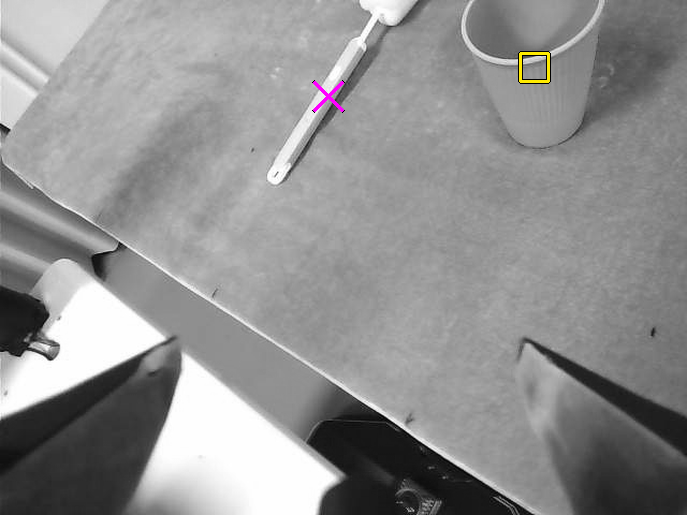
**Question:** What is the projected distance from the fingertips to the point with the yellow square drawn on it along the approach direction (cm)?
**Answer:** Approx. 19.0 cm

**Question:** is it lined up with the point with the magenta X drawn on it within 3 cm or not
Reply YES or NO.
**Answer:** NO

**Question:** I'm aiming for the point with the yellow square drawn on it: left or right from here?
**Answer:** Right

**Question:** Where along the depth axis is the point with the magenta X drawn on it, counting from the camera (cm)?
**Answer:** Approx. 47.5 cm

